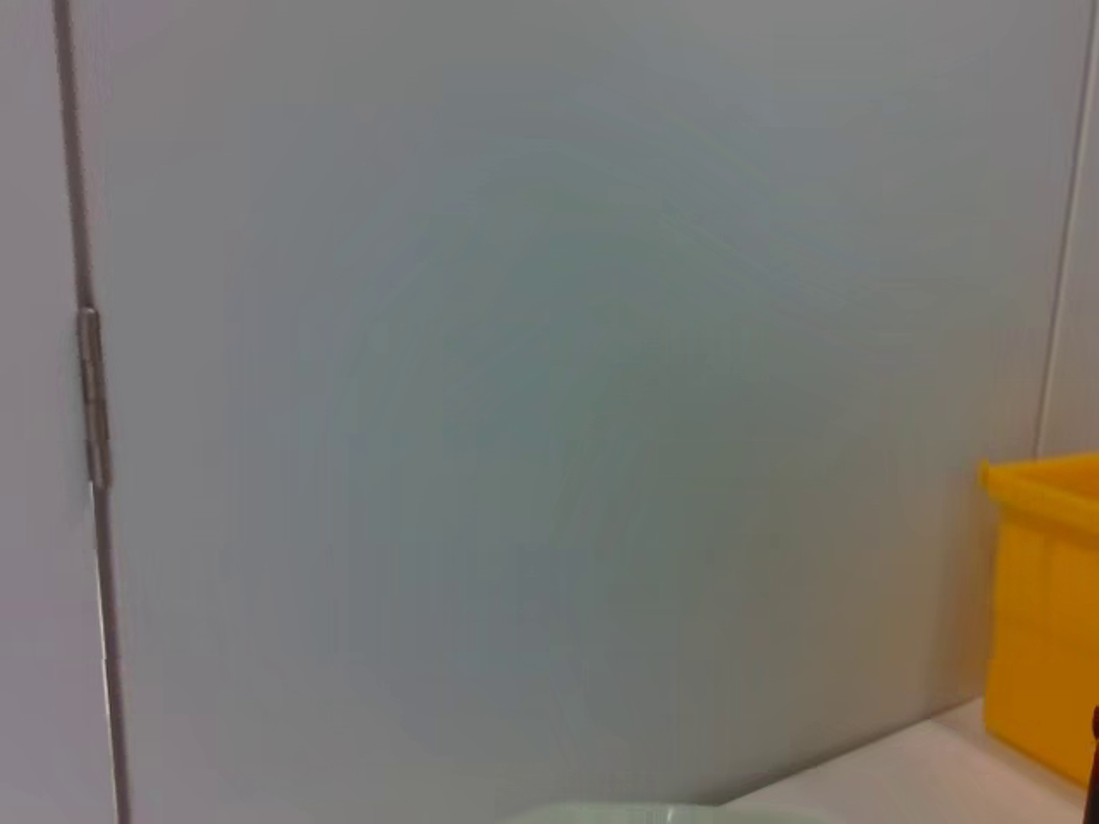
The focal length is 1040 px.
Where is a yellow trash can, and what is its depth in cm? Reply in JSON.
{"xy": [1043, 668], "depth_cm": 43.3}
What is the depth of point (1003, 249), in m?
0.439
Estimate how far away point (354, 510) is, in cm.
30.4
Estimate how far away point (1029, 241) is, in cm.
44.8
